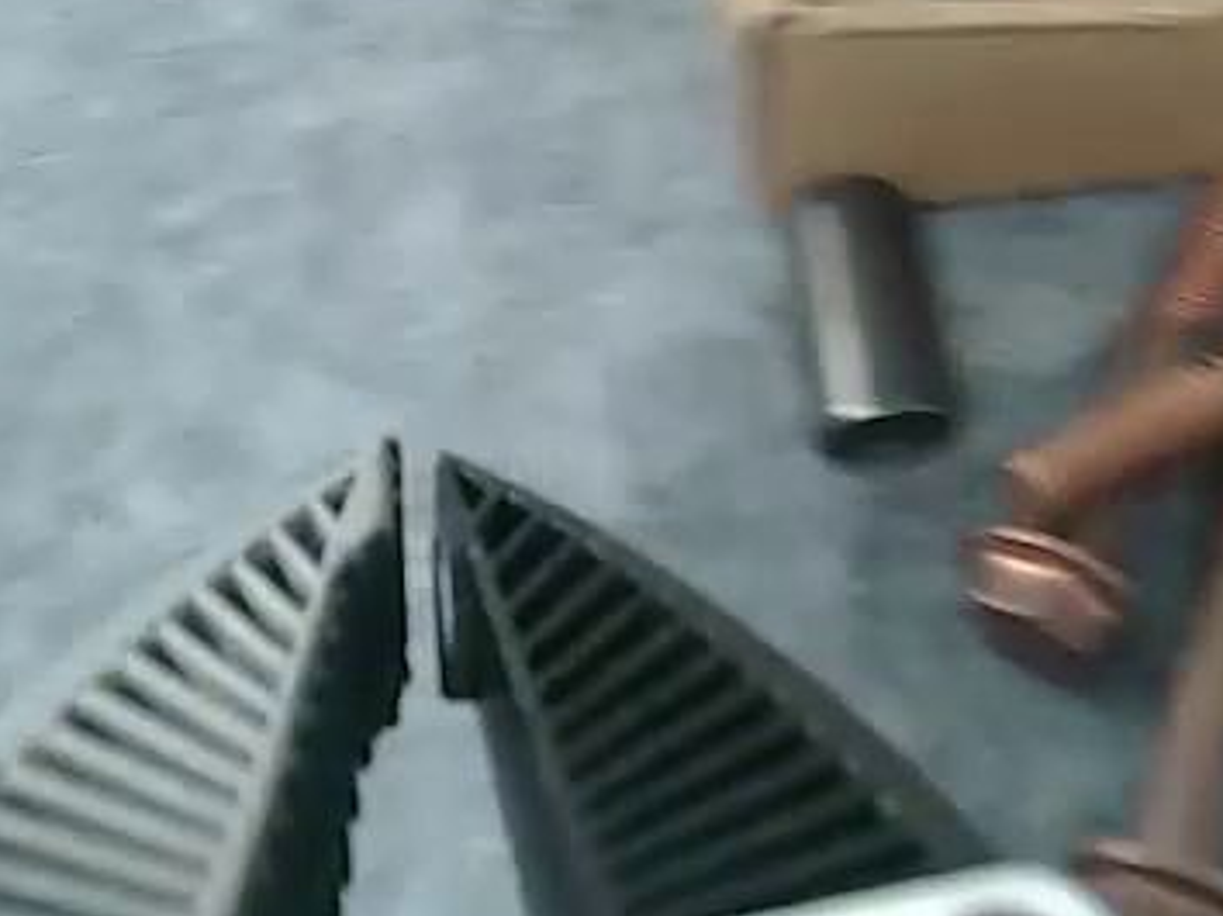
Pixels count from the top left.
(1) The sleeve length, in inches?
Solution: around 1.4 inches
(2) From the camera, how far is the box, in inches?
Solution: around 7.6 inches
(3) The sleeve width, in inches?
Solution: around 0.7 inches
